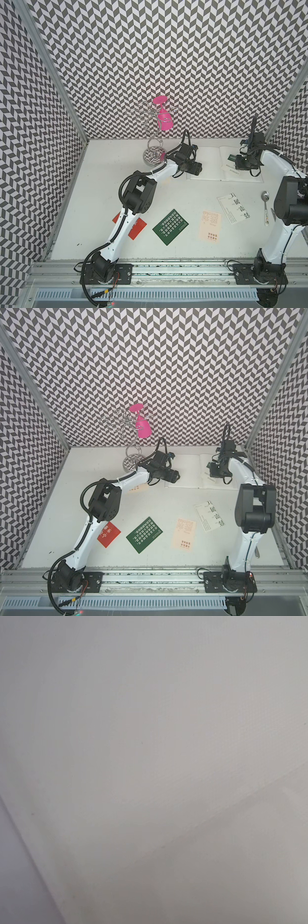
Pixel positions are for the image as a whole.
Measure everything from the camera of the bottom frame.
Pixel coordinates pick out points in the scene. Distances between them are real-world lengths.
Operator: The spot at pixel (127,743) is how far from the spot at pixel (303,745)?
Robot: 7.2 centimetres
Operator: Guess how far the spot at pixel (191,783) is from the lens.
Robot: 12.3 centimetres
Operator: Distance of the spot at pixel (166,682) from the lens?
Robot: 13.5 centimetres
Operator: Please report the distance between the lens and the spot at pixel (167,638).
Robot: 14.2 centimetres
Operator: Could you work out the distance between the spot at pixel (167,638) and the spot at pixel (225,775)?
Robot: 5.8 centimetres
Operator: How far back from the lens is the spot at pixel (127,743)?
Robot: 12.6 centimetres
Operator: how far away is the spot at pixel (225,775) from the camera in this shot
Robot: 12.6 centimetres
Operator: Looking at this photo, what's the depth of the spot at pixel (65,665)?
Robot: 13.3 centimetres
